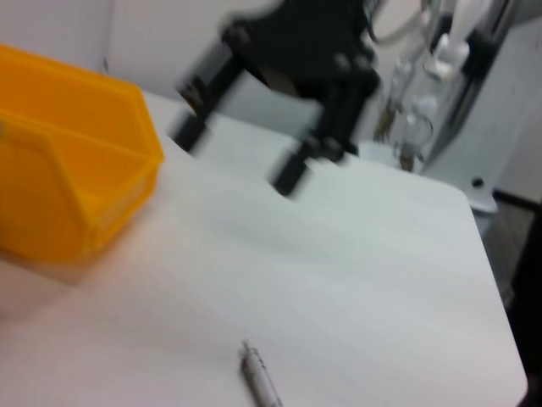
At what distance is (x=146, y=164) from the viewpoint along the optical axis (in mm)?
474

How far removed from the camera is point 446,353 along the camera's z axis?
437 mm

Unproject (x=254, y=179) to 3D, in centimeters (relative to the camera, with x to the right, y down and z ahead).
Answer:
(-1.3, -3.2, 63.1)

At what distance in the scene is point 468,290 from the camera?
532mm

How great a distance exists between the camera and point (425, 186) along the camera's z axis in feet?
2.437

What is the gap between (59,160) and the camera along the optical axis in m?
0.351

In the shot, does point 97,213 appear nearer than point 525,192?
Yes

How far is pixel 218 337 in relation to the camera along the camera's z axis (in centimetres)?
38.6

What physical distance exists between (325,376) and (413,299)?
0.500ft

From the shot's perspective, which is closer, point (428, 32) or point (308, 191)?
point (308, 191)

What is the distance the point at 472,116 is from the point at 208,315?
175.5cm

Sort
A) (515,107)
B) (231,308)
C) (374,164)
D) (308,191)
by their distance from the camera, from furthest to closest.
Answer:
(515,107), (374,164), (308,191), (231,308)

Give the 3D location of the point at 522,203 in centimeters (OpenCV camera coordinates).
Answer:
(138.7, -0.9, 281.0)

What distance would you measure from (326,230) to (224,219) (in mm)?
115

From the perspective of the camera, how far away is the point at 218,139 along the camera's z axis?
71.2 centimetres

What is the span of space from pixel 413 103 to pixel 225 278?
1.484m

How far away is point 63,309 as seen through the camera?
0.374m
